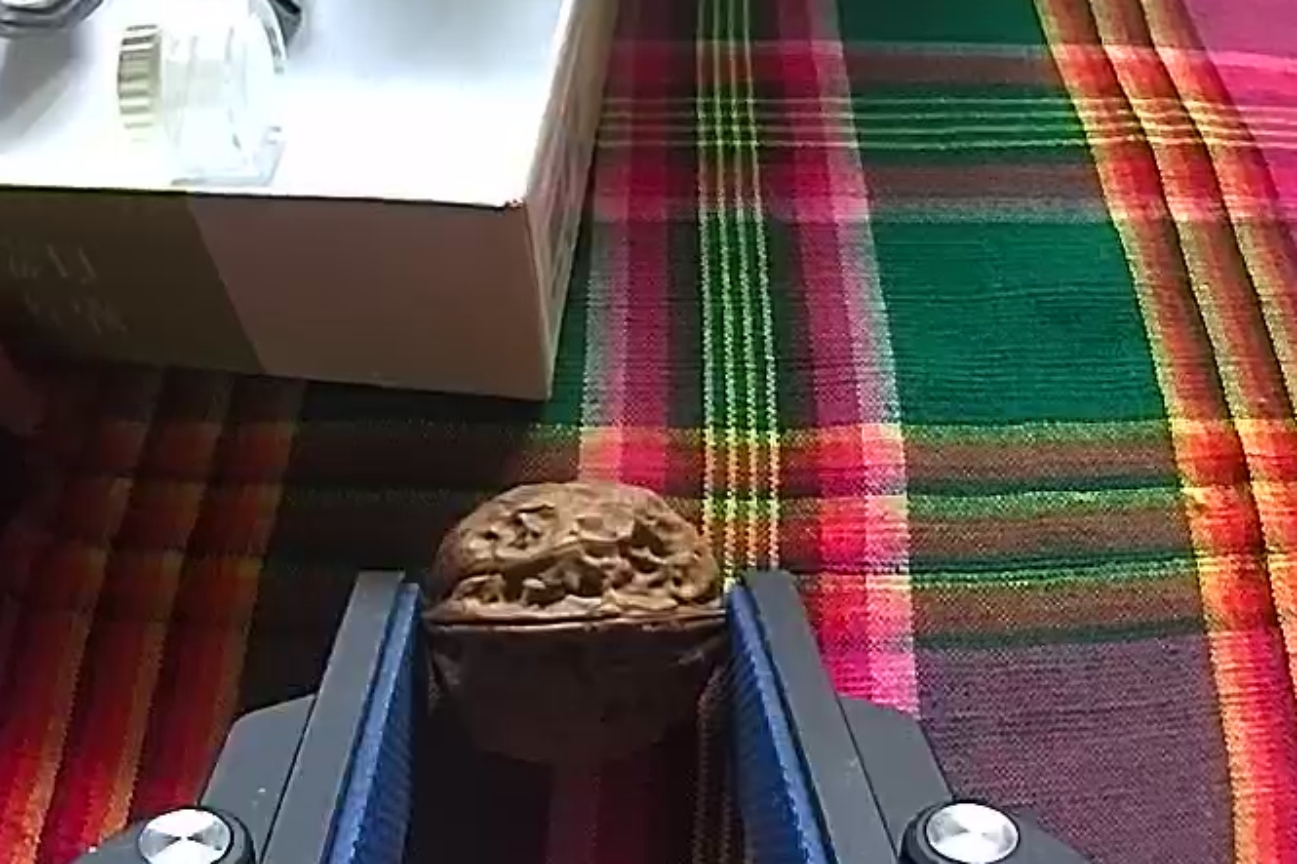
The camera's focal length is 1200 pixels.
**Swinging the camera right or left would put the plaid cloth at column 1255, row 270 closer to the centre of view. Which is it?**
right

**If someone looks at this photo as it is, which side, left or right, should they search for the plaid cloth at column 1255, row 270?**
right

